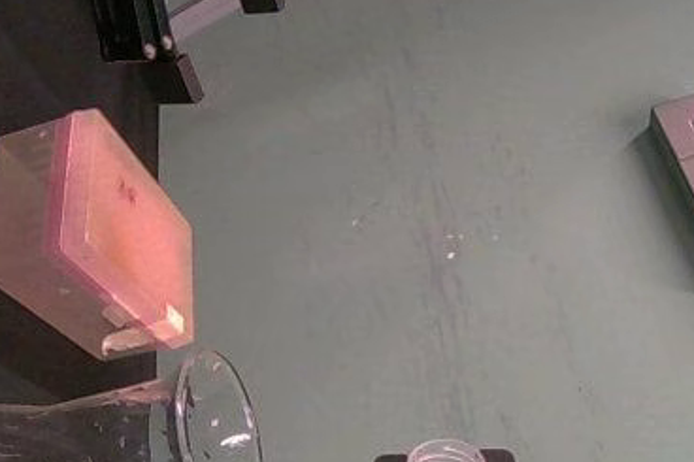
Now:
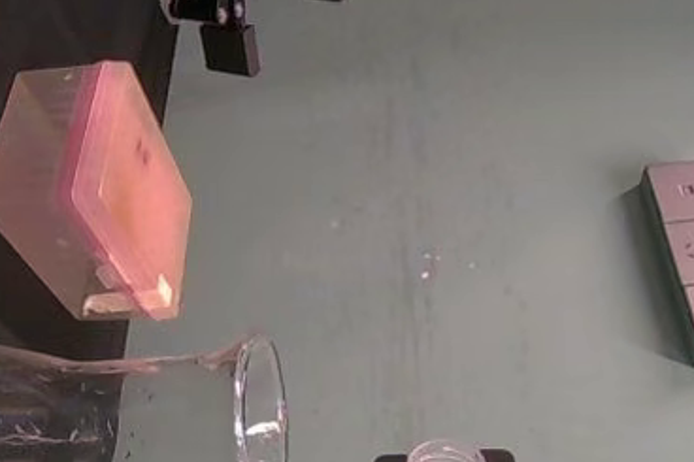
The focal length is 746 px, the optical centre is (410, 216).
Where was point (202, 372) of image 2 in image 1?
[149, 398]
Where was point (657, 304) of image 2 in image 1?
[686, 243]
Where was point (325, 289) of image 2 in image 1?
[355, 286]
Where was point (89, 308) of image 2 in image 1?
[108, 348]
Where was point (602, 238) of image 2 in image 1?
[620, 187]
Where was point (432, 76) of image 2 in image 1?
[426, 58]
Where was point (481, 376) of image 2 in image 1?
[522, 344]
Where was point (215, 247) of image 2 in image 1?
[244, 265]
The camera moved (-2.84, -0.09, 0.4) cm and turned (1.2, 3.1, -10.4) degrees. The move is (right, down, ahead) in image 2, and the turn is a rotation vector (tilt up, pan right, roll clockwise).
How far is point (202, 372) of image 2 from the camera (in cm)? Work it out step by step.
Same point in image 1: (149, 398)
Lens distortion: small
Without the rotation = (149, 398) rotated by (-1.2, -3.1, 10.4) degrees = (71, 363)
Disparity in x = 71 - 202 = -131 px
Pixels from centre = 71 - 410 = -339 px
Depth = (focal length × move right - pixels from centre × move ahead) / disparity = (746 × (-2.84) - (-339) × 0.4) / (-131) = (-2118.64 - (-135.6)) / (-131) = -1983.04 / (-131) = 15.1 cm
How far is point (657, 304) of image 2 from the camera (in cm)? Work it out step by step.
Same point in image 1: (686, 243)
Lens distortion: small
Without the rotation = (686, 243) rotated by (-1.2, -3.1, 10.4) degrees = (631, 303)
Disparity in x = 631 - 657 = -26 px
Pixels from centre = 631 - 410 = 221 px
Depth = (focal length × move right - pixels from centre × move ahead) / disparity = (746 × (-2.84) - 221 × 0.4) / (-26) = (-2118.64 - 88.4) / (-26) = -2207.04 / (-26) = 84.9 cm
